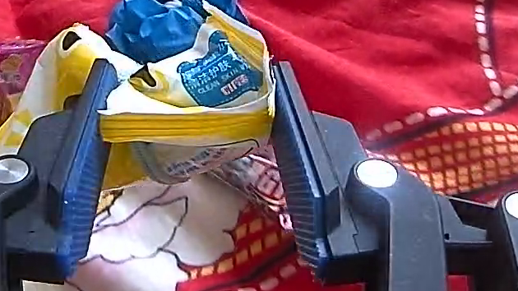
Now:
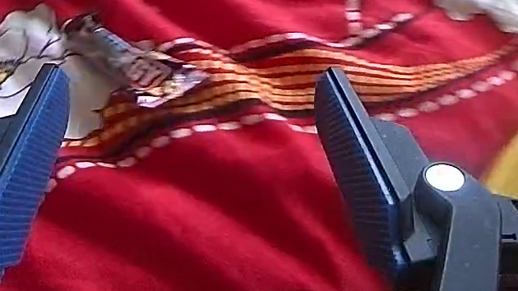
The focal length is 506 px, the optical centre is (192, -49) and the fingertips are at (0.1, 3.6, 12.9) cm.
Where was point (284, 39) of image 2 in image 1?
[426, 118]
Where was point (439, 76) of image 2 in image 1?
out of view
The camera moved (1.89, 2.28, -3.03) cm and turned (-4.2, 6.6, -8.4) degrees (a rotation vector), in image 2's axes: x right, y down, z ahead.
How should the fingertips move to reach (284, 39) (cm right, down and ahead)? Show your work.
Match in image 1: (426, 118)
Lens distortion: too large to triangulate
Estimated depth ≈ 21.1 cm
Right of the camera = (x - centre x) × depth / focal length = (284 - 192) × 21.1 / 506 = 3.8 cm
Down from the camera = (y - centre y) × depth / focal length = (39 - (-49)) × 21.1 / 506 = 3.7 cm
From the fingertips = (right, down, depth) - fingertips = (3.8, 3.7, 21.1) - (0.1, 3.6, 12.9) = (3.7, 0.1, 8.2) cm
If I closed now, would that point be between the fingertips? no
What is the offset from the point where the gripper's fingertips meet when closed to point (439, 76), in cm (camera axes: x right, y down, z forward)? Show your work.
Match in image 1: out of view, so can't triangulate
Estimated depth ≈ 19.0 cm
Right of the camera ≈ 10.4 cm
Down from the camera ≈ 5.3 cm
From the fingertips = (right, down, depth) - fingertips = (10.4, 5.3, 19.0) - (0.1, 3.6, 12.9) = (10.3, 1.7, 6.1) cm
If I closed now, would that point be between the fingertips? no
